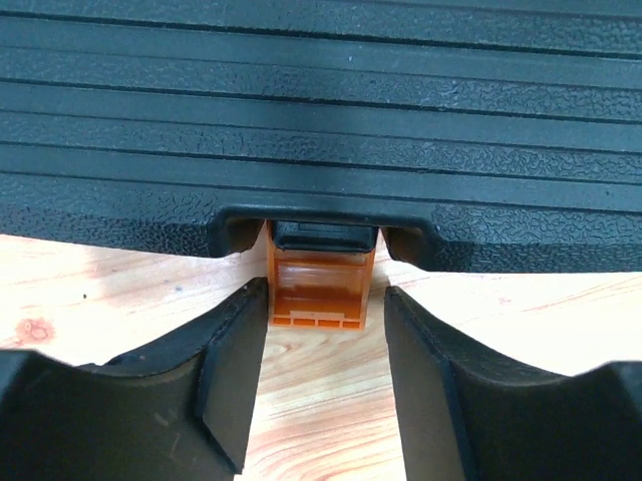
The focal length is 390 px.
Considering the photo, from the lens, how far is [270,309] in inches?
5.68

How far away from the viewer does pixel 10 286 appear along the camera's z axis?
151 mm

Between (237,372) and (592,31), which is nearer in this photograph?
(592,31)

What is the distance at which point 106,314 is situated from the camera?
0.154m

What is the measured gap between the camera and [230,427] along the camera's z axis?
90 millimetres

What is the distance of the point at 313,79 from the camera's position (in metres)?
0.074

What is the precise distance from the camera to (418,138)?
0.076 meters

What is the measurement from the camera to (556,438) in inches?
1.61

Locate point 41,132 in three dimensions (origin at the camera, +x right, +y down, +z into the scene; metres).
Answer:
(-0.055, -0.021, 0.075)

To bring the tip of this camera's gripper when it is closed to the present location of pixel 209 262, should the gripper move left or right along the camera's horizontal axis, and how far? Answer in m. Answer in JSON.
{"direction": "left", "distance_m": 0.044}

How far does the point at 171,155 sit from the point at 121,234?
0.020 metres

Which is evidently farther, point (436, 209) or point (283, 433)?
point (283, 433)

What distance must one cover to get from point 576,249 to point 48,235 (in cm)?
11.1

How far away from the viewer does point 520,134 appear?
76 mm

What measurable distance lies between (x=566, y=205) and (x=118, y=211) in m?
0.089

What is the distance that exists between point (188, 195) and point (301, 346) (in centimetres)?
9.7

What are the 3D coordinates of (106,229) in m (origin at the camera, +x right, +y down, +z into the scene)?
(-0.045, -0.003, 0.079)

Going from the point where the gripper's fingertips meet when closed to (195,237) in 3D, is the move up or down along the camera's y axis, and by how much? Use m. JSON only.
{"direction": "up", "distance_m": 0.020}

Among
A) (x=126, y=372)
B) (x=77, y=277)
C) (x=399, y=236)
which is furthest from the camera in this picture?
(x=77, y=277)

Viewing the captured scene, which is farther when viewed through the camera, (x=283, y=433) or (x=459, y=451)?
(x=283, y=433)

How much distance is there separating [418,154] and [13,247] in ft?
0.515

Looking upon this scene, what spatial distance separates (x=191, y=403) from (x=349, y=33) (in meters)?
0.071

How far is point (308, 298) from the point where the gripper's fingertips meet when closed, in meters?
0.007

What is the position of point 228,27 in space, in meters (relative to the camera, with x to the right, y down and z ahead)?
(-0.018, -0.040, 0.072)

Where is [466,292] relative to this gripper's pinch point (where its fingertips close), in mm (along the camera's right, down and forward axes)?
(55, 0, 4)

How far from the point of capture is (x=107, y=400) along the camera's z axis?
0.045 metres

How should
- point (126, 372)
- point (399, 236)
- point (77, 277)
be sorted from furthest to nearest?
point (77, 277) > point (399, 236) > point (126, 372)
